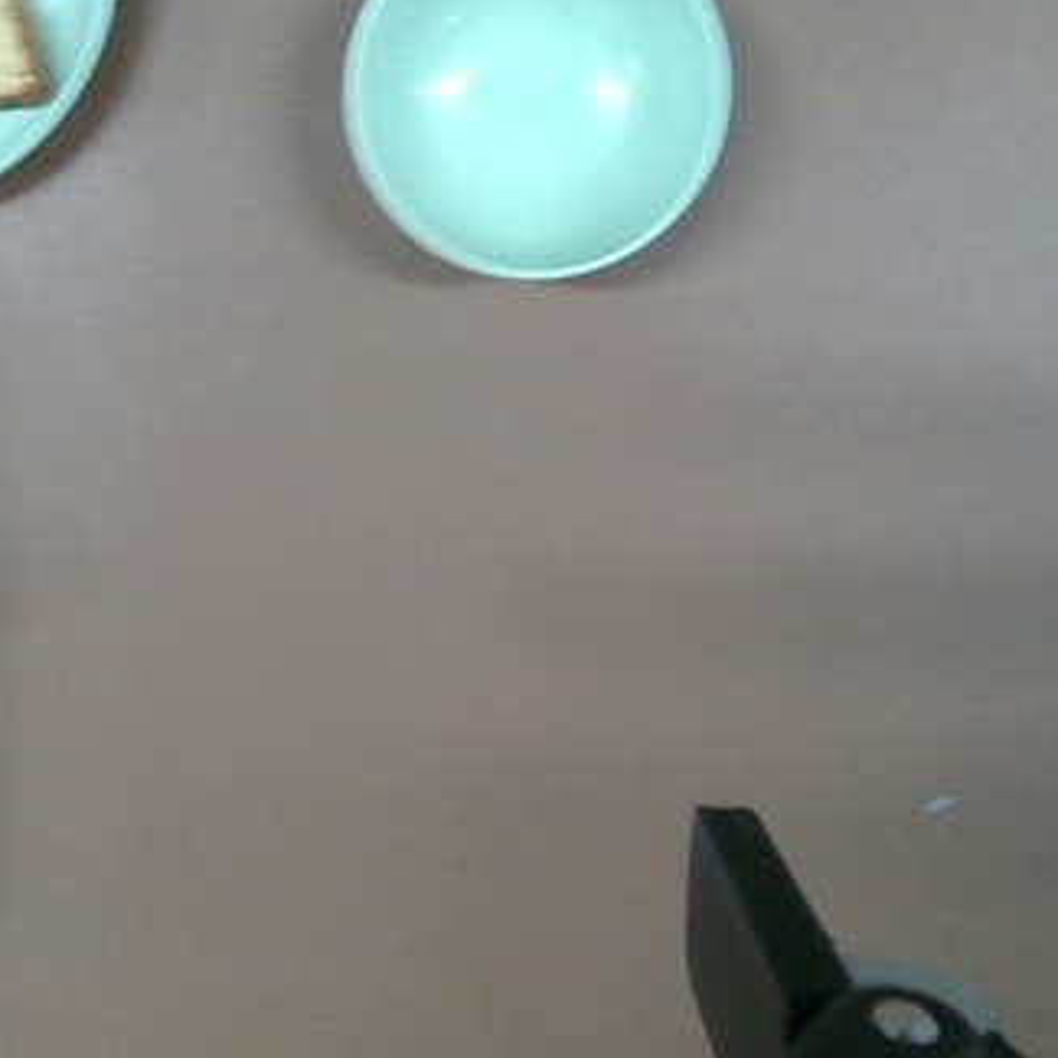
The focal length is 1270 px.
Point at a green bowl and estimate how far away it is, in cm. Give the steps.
Position in the image: (537, 57)
Edges: (344, 89), (729, 89)
Size in pixels = 729 - 344 = 385 px
Physical size ≈ 13.7 cm
Depth = focal length · physical size / size in pixels = 1270 · 13.7 / 385 = 45.2 cm
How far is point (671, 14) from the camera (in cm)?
46.0
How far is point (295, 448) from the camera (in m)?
0.52
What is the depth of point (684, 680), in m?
0.52
